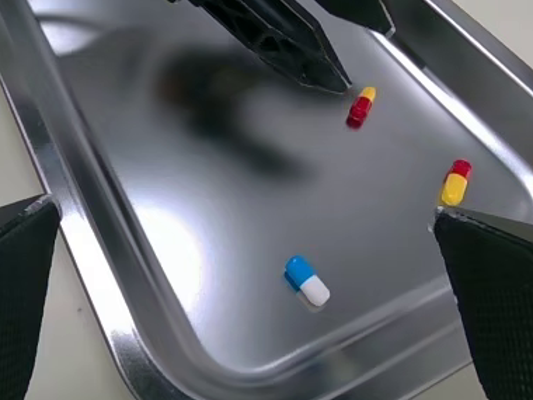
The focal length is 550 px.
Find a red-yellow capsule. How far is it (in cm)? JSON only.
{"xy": [363, 103], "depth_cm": 24.8}
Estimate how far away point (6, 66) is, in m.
0.226
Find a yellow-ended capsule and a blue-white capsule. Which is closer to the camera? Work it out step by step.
Yellow-ended capsule: pixel (456, 184), depth ≈ 22.7 cm
Blue-white capsule: pixel (300, 275), depth ≈ 19.9 cm
Depths: 19.9 < 22.7
Closer to the camera: blue-white capsule
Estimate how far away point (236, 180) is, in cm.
22.8
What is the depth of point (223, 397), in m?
0.170
